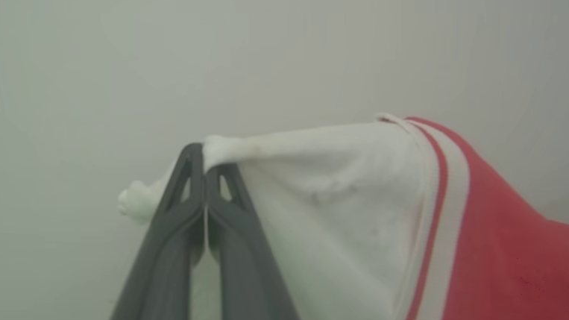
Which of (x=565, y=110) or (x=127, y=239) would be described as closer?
(x=127, y=239)

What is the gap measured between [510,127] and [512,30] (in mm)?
101

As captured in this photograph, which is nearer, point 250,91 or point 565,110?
point 250,91

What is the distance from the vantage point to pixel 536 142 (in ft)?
1.287

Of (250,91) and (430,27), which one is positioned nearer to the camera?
(250,91)

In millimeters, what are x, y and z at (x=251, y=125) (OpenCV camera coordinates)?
(-29, -30, 314)

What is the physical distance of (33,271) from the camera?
31.6cm

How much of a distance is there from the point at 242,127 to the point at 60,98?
0.156 meters

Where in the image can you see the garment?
(522,295)

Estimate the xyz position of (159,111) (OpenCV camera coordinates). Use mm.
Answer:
(-105, -41, 295)

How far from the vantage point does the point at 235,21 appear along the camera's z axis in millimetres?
317

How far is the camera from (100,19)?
279 mm

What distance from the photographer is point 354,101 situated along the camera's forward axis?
347mm

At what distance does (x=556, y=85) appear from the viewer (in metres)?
0.412

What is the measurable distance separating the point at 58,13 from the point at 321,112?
24.1 centimetres

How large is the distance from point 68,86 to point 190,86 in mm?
102

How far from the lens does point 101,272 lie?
32.8 cm

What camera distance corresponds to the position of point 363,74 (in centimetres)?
35.9
